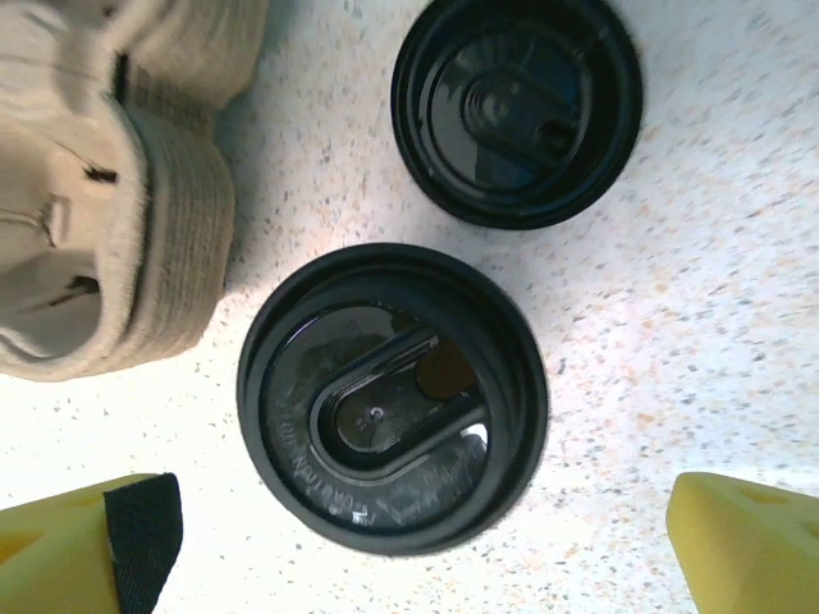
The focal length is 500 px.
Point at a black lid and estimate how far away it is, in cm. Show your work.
Position in the image: (518, 95)
Edge pixels: (393, 114), (640, 114)
Apparent size = 640 - 393 = 247 px
True size: about 8.8 cm
Depth = focal length * true size / apparent size = 500 * 8.8 / 247 = 17.8 cm
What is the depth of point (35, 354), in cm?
17.3
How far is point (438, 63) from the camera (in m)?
0.18
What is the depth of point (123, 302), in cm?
16.1
